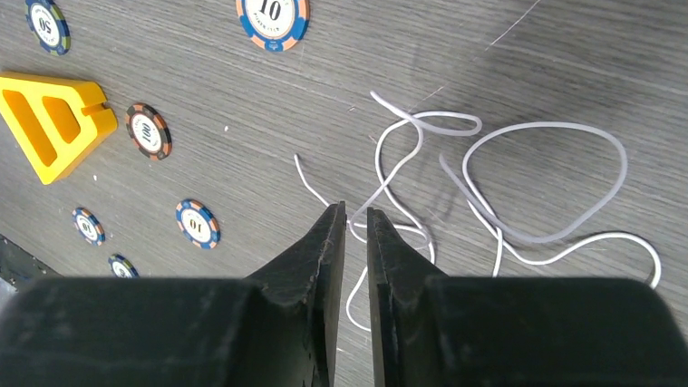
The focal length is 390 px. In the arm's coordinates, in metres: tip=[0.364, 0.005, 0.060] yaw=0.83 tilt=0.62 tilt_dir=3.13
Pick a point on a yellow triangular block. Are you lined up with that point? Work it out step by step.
Yellow triangular block: pixel (59, 120)
Where the gripper would land, going straight down: (399, 167)
Offset right in the picture ≈ -0.267 m
Offset up in the picture ≈ -0.011 m (measured parallel to the ground, though from here the point appears above the landing spot)
Picture right, in the arm's axes = (cos(yaw), sin(yaw)) = (cos(0.83), sin(0.83)) = (0.675, 0.738)
Picture up, in the arm's axes = (-sin(yaw), cos(yaw)) = (-0.738, 0.675)
Move = offset right × picture right + offset up × picture up = -0.267 × (0.675, 0.738) + (-0.011) × (-0.738, 0.675) = (-0.172, -0.204) m
Target = tip + move = (0.364, 0.005) + (-0.172, -0.204) = (0.192, -0.199) m
Length of the move = √((-0.172)² + (-0.204)²) = 0.267 m
Lined up (within 0.02 m)? 0.267 ≥ 0.02, so no
